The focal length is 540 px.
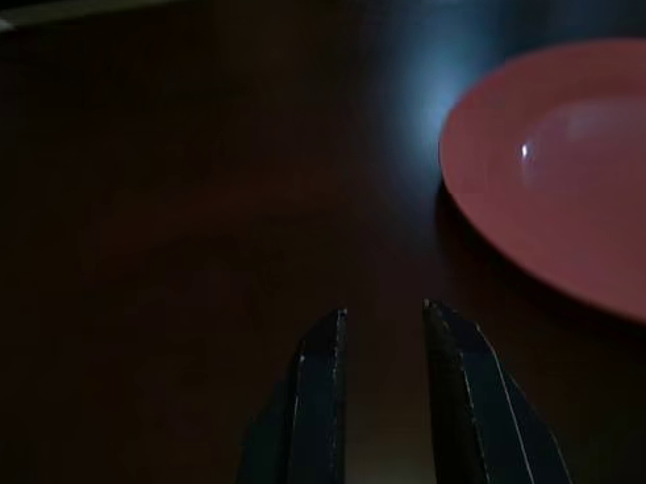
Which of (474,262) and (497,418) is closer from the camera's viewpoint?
(497,418)

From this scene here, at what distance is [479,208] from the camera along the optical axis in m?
0.237

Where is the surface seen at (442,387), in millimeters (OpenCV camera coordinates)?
(19, 23, 84)

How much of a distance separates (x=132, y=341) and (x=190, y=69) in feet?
0.786

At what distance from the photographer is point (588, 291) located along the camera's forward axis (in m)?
0.196

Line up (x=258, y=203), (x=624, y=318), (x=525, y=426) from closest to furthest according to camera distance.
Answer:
(x=525, y=426), (x=624, y=318), (x=258, y=203)

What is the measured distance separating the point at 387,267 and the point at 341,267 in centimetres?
2.1

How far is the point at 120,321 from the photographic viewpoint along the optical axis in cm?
23.9

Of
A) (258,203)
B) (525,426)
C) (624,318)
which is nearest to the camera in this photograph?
(525,426)

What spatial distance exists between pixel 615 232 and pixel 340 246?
12.2cm

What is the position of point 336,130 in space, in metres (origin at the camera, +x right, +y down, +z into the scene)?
(0.008, -0.066, 0.320)

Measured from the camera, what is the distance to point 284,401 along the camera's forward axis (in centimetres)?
7.9

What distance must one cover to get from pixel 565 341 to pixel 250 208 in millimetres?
163

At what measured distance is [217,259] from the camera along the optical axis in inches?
10.17

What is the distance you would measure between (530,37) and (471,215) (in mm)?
205

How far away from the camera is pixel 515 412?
0.074 m

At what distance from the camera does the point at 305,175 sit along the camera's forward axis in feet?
0.962

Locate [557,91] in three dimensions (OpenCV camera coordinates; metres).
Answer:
(0.132, -0.085, 0.298)

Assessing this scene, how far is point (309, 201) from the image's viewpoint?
0.912ft

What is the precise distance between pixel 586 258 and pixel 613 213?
1.43 inches

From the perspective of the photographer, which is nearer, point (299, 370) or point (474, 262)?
point (299, 370)

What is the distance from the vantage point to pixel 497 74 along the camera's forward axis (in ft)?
0.998

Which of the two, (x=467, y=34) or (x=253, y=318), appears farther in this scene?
(x=467, y=34)
